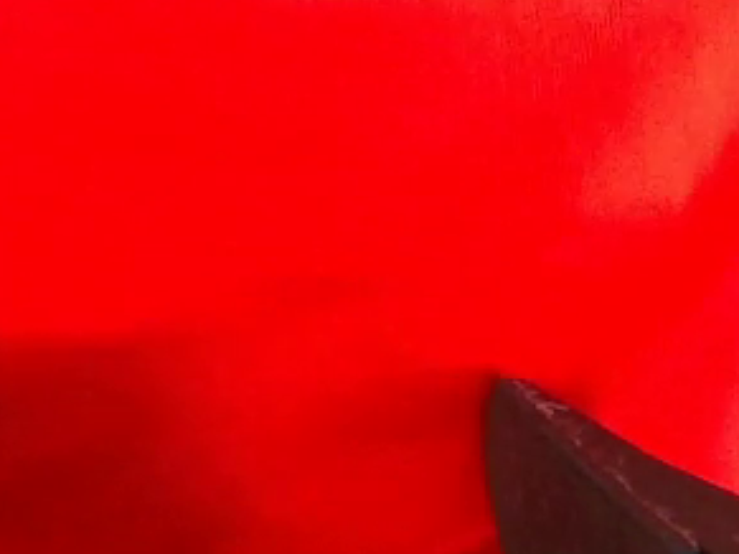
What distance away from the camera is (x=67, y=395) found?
0.14 metres

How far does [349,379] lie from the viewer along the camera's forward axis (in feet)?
0.48

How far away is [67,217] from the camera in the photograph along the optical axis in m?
0.14

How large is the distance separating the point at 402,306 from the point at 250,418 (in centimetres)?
2.7

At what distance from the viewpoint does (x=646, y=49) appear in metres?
0.14

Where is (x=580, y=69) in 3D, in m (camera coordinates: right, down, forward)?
(0.028, -0.028, 0.140)

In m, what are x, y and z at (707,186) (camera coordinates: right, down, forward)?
(0.047, -0.013, 0.148)

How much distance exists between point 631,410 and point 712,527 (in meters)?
0.07

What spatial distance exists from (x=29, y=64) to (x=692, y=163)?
3.64 inches

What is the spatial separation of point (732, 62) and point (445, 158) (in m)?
0.04

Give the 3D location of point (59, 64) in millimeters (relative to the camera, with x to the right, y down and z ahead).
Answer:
(-42, -29, 131)

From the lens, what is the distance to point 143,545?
0.488 feet

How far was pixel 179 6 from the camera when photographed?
132mm

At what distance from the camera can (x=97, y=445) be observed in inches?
5.71

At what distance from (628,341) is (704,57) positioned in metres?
0.04

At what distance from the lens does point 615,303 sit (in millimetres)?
152

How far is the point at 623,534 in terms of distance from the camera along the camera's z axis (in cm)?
9.9

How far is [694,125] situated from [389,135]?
1.67 inches
